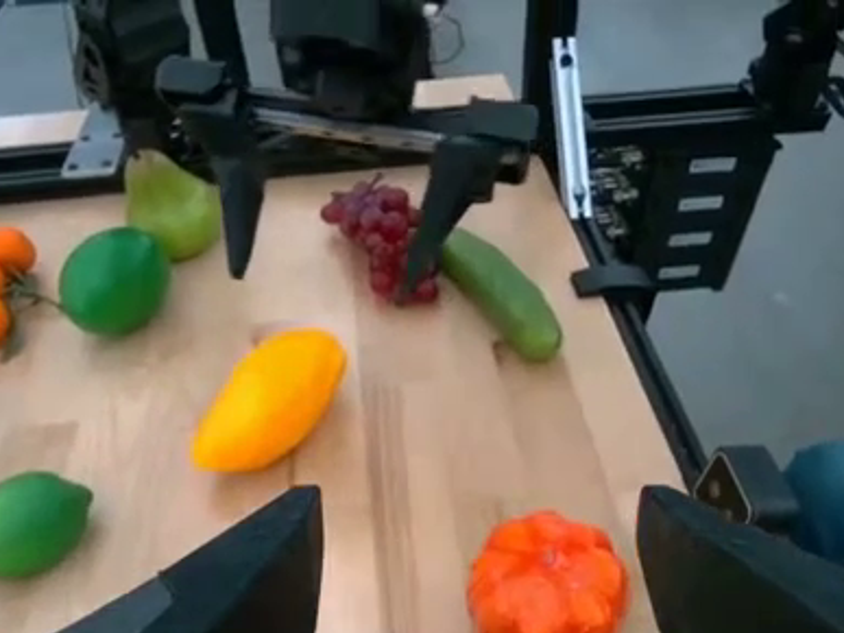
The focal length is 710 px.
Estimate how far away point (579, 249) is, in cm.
56.8
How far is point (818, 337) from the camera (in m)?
1.66
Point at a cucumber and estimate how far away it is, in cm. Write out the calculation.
Location: (491, 282)
Endpoints: (484, 312), (523, 274)
Span in the image = sqrt((523 - 484)^2 + (312 - 274)^2) = 54 px
True span: about 3.8 cm
Depth = focal length * true span / span in the image = 710 * 3.8 / 54 = 50.0 cm
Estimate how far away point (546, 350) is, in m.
0.47
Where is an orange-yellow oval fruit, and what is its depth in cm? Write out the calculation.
Location: (269, 407)
Endpoints: (226, 469), (319, 330)
Span in the image = sqrt((319 - 226)^2 + (469 - 330)^2) = 167 px
True span: about 10.4 cm
Depth = focal length * true span / span in the image = 710 * 10.4 / 167 = 44.2 cm
